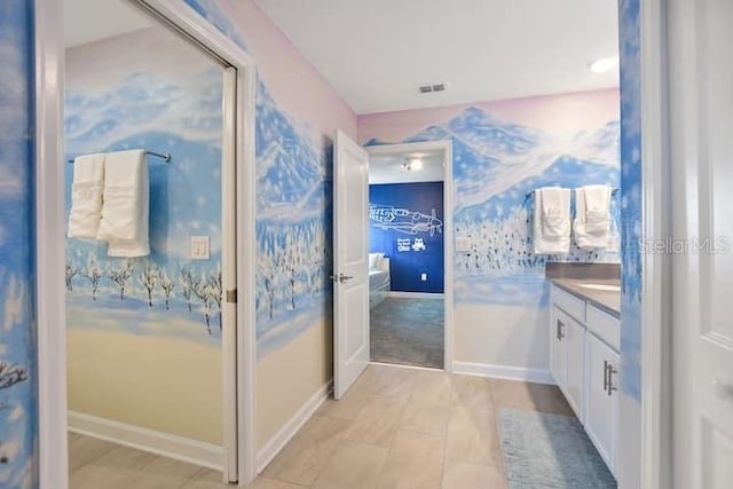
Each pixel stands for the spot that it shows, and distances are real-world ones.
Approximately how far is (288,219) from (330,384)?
138 cm

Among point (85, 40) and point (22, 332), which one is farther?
point (85, 40)

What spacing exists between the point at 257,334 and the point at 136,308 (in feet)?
2.60

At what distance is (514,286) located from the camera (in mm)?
2805

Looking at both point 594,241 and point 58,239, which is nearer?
point 58,239

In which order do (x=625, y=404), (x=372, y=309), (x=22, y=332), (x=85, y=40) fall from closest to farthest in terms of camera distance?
(x=22, y=332) < (x=625, y=404) < (x=85, y=40) < (x=372, y=309)

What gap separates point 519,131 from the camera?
9.07 feet

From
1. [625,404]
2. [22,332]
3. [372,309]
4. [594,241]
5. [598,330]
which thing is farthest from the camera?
[372,309]

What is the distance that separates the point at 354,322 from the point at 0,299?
2185 millimetres

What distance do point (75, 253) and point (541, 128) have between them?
350cm

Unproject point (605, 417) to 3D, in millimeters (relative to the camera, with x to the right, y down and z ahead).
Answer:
(1158, 839, 1572)

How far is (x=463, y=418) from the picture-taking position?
2.15 m

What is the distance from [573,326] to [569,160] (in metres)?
1.40

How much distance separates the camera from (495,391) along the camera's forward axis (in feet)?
8.39

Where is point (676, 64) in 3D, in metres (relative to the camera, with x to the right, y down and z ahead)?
(0.86, -0.50, 0.90)

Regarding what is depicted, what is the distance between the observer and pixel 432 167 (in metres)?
5.35

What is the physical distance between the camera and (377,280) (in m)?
5.89

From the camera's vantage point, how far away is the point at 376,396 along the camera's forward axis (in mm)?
2459

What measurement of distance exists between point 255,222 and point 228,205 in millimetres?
155

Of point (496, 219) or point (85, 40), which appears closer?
point (85, 40)

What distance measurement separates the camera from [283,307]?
194cm

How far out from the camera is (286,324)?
6.50 feet

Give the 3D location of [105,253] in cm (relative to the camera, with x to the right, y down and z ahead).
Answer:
(-155, 5, 193)
